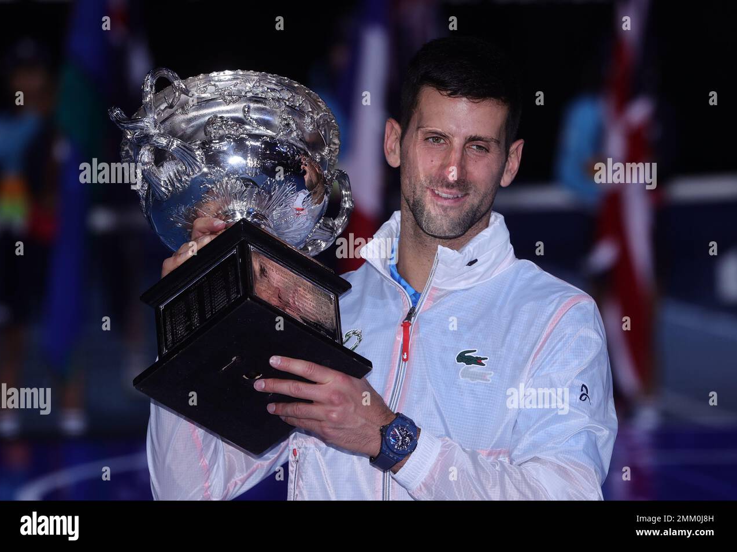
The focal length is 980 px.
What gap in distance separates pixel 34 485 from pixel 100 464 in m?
0.44

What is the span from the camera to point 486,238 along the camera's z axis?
2125 millimetres

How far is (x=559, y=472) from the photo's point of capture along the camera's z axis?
183 cm

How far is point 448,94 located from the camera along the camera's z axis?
6.65 ft

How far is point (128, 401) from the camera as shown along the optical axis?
554 centimetres

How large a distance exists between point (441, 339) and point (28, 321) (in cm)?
393

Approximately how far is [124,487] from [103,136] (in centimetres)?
192

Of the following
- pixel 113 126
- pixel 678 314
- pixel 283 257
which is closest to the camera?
pixel 283 257

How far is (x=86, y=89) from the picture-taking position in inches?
208

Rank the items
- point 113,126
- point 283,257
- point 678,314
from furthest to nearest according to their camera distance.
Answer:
point 678,314, point 113,126, point 283,257

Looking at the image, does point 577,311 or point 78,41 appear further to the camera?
point 78,41

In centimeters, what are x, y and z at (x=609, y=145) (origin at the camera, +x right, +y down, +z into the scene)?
(133, -72, 542)

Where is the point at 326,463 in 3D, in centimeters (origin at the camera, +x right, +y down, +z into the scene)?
(-9, 40, 207)

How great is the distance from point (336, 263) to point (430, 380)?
3.13m

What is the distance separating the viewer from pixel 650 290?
5.39 metres

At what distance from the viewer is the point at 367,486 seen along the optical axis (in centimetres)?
204

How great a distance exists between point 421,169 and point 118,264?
3.94 meters

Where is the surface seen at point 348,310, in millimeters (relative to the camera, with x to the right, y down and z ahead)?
(-45, 79, 2223)

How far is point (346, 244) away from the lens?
14.1 ft

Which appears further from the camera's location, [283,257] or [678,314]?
[678,314]

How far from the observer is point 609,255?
17.9ft

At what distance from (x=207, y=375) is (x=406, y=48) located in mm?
3811

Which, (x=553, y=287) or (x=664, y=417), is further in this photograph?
(x=664, y=417)
